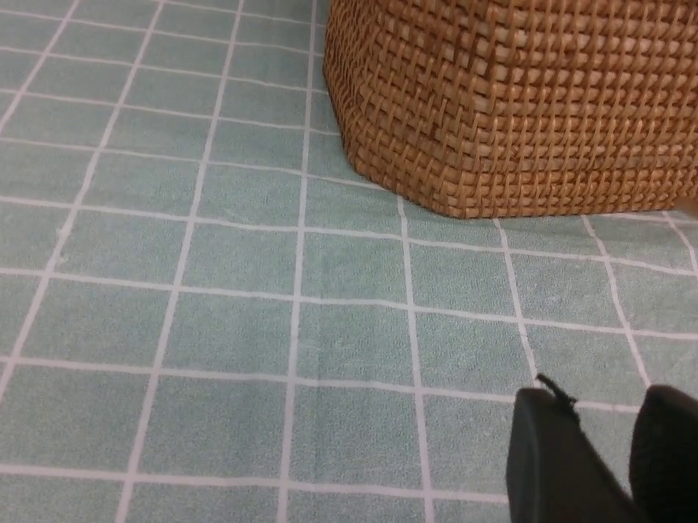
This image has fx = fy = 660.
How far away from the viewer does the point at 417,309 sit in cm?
26.9
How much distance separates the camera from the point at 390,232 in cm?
30.0
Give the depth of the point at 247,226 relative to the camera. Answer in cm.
28.8
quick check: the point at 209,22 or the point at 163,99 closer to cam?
point at 163,99
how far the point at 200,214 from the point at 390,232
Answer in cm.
8.6
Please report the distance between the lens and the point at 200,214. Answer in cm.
28.8
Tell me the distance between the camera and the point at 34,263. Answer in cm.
25.4
